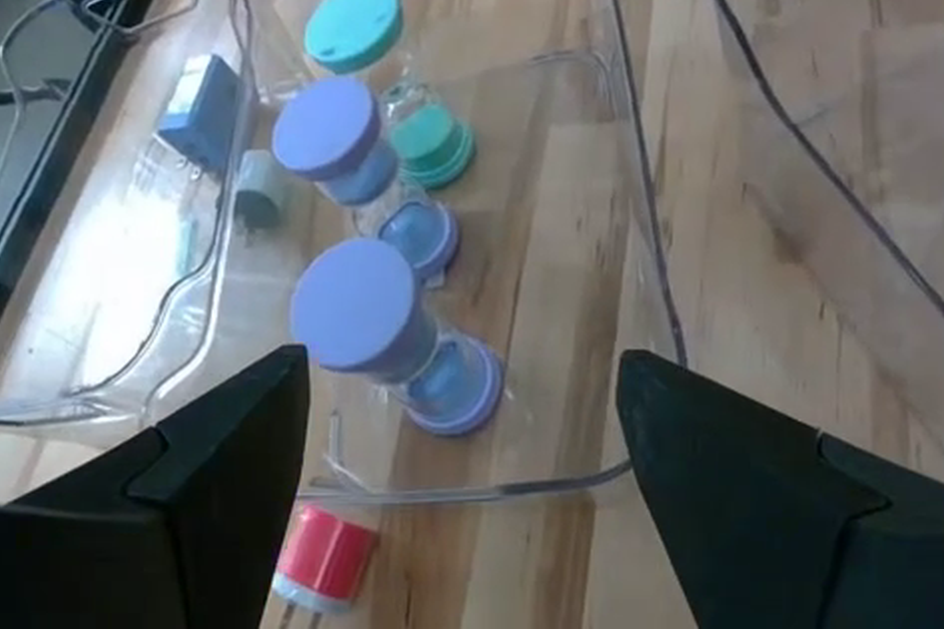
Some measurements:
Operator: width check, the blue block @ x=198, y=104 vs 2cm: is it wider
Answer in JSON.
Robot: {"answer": true}
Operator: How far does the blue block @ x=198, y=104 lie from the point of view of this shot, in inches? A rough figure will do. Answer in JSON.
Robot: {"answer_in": 15}
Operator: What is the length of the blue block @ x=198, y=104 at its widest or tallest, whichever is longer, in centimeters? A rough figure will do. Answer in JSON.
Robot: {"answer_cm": 6}
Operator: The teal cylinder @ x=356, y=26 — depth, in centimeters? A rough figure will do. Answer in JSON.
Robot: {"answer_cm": 27}
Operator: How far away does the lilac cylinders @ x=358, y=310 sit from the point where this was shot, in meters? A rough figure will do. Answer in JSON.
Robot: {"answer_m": 0.20}
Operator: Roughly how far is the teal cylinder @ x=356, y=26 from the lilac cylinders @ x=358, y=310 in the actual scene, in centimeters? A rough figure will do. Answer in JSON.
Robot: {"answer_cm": 13}
